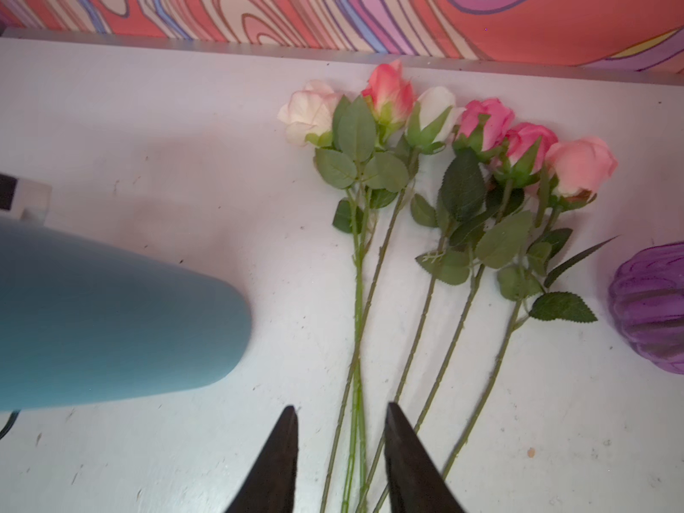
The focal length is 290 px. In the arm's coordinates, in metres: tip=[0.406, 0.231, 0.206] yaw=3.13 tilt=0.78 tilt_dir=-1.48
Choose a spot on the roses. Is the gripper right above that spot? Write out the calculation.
Roses: at (462, 190)
Going straight down, the gripper lands at: (353, 377)
Gap right in the picture ≈ 0.112 m
Gap up in the picture ≈ 0.162 m
Picture right, in the arm's axes = (cos(yaw), sin(yaw)) = (cos(3.13), sin(3.13)) = (-1.000, 0.012)
Picture up, in the arm's axes = (-sin(yaw), cos(yaw)) = (-0.012, -1.000)
Move = gap right · picture right + gap up · picture up = 0.112 · (-1.000, 0.012) + 0.162 · (-0.012, -1.000) = (-0.114, -0.161) m
Goal = tip + move = (0.406, 0.231) + (-0.114, -0.161) = (0.292, 0.070) m
Length of the move = √((-0.114)² + (-0.161)²) = 0.197 m
Lined up (within 0.02 m)? 0.197 ≥ 0.02, so no
